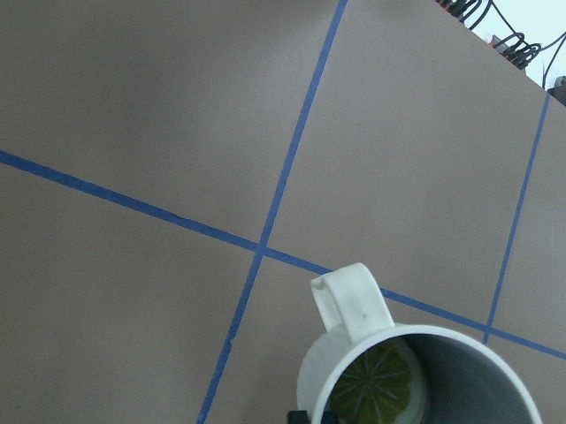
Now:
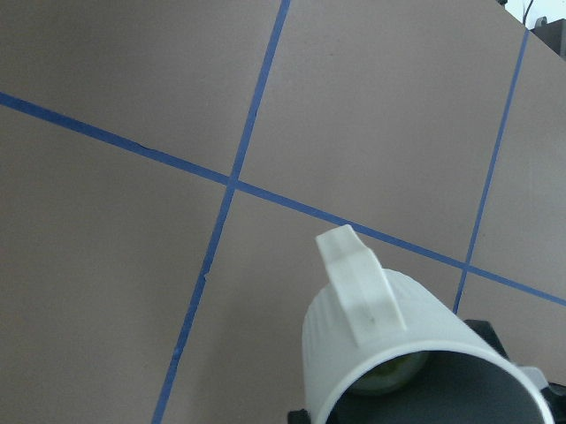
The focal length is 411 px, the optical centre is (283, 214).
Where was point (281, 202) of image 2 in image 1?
[307, 267]
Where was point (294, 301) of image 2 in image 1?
hidden
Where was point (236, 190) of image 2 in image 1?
[264, 256]
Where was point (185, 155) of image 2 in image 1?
[217, 224]
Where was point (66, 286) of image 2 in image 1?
[100, 352]
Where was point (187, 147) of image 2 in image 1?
[220, 216]
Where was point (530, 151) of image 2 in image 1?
[551, 212]
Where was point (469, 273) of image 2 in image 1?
[491, 335]
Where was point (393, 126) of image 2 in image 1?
[416, 191]
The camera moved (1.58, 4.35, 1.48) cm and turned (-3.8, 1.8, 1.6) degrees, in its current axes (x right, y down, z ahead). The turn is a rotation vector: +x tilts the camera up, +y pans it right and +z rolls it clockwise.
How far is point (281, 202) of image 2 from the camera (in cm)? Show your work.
In image 1: (307, 267)
Lens distortion: small
With the camera's turn undone = (307, 267) rotated by (3.8, -1.8, -1.6) degrees = (295, 239)
Parallax in y = 239 − 202 = 37 px
Pixels from centre = 239 − 214 = 25 px
Depth = (focal length × move down − pixels from centre × move ahead) ÷ parallax = (411 × 4.35 − 25 × 1.48) ÷ 37 = (1787.85 − 37) ÷ 37 = 1750.85 ÷ 37 = 47.3 cm
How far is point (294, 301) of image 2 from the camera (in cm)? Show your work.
In image 1: hidden, so can't triangulate
Estimated depth ≈ 48.7 cm
